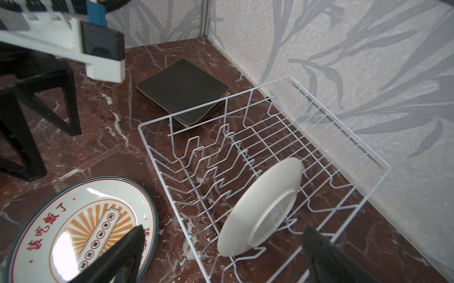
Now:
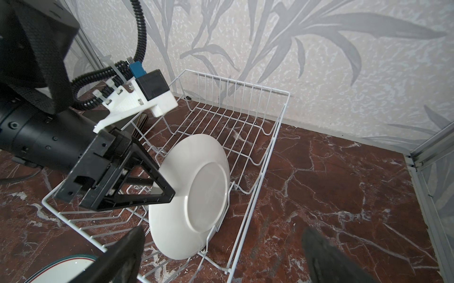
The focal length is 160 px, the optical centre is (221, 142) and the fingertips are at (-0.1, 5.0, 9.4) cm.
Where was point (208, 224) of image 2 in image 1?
[257, 242]
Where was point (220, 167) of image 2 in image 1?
[293, 198]
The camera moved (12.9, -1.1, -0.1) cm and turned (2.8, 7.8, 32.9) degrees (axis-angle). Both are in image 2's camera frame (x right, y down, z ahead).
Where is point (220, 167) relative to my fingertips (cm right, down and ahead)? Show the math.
Match in image 1: (293, 198)
Lens distortion: small
Corrected for the turn = (293, 198) rotated by (-2.8, -7.8, -32.9) degrees = (289, 163)
Parallax in x = 289 - 220 = 69 px
Pixels from centre = 289 - 221 = 68 px
Depth = (focal length * move right - pixels from centre * move ahead) / parallax = (160 * 12.9 - 68 * (-0.1)) / 69 = (2064 - (-6.8)) / 69 = 2070.8 / 69 = 30.0 cm
Right of the camera ~ -0.1 cm
Down from the camera ~ 4.4 cm
From the fingertips = (right, down, depth) - fingertips = (-0.1, 4.4, 30.0) - (-0.1, 5.0, 9.4) = (0.0, -0.6, 20.6) cm
Between the fingers? no
